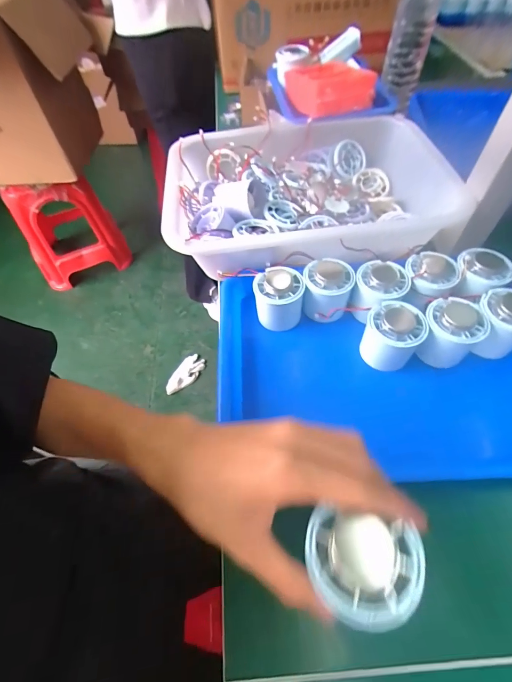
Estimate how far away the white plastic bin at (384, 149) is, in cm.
45.1
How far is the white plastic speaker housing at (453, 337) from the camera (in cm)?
33.0
